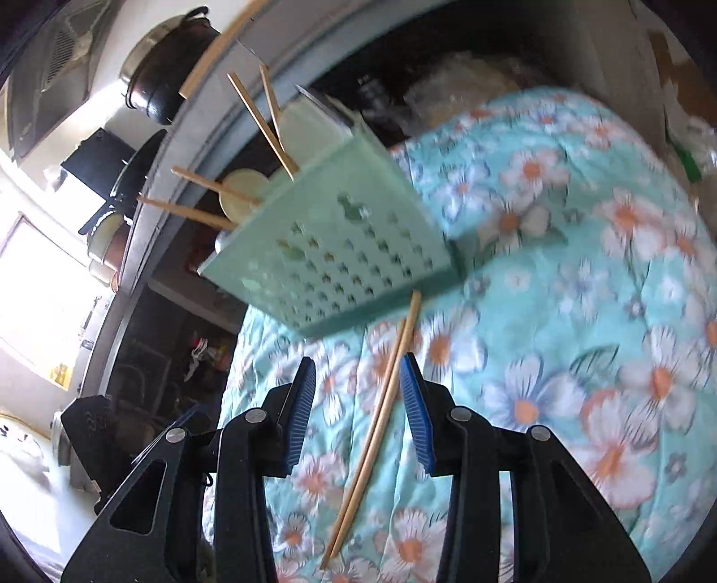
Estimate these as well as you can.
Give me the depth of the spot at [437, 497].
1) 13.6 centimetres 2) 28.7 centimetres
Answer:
1) 13.6 centimetres
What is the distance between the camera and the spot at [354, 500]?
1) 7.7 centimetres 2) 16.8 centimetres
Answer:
2) 16.8 centimetres
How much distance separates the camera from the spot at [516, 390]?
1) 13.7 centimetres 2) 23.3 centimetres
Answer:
1) 13.7 centimetres
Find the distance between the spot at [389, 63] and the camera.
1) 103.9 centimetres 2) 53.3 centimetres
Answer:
2) 53.3 centimetres
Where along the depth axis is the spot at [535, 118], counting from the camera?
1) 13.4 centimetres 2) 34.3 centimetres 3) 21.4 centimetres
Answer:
3) 21.4 centimetres
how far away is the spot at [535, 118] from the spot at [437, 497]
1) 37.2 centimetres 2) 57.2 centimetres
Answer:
1) 37.2 centimetres
